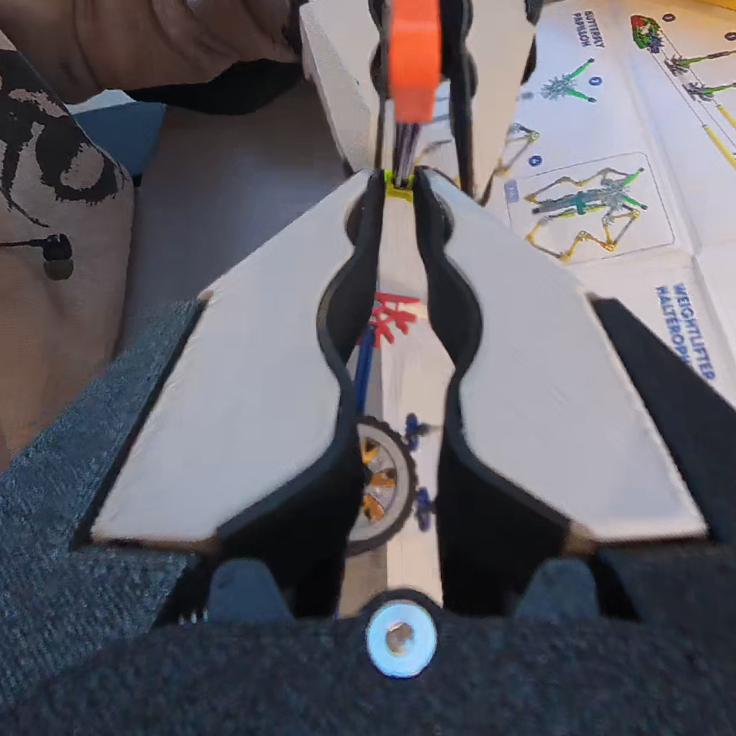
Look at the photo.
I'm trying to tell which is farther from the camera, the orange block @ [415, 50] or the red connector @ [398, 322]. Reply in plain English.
Of the orange block @ [415, 50] and the red connector @ [398, 322], the more remote from the camera is the red connector.
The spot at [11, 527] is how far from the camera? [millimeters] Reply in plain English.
The spot at [11, 527] lies at roughly 71 millimeters from the camera.
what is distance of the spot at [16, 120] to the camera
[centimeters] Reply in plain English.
Seen from the camera, the spot at [16, 120] lies at a depth of 31.3 centimeters.
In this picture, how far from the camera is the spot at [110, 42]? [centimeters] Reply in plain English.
The distance from the camera to the spot at [110, 42] is 34.4 centimeters.
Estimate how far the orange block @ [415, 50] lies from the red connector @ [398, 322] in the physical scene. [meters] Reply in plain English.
The red connector @ [398, 322] and the orange block @ [415, 50] are 0.203 meters apart.
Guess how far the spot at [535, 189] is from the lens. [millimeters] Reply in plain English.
The distance from the camera to the spot at [535, 189] is 295 millimeters.
